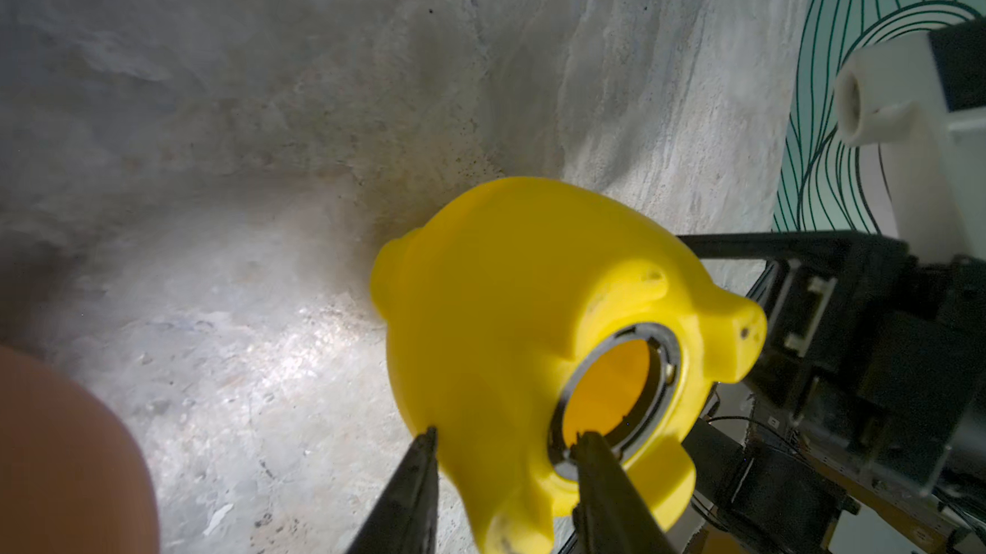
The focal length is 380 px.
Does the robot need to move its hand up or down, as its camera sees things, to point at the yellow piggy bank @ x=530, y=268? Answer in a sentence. It's up.
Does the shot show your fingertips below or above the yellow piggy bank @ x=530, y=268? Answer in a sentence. In the shot, the fingertips are below the yellow piggy bank @ x=530, y=268.
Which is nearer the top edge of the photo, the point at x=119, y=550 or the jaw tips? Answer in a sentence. The jaw tips are nearer the top of the photo than the point at x=119, y=550.
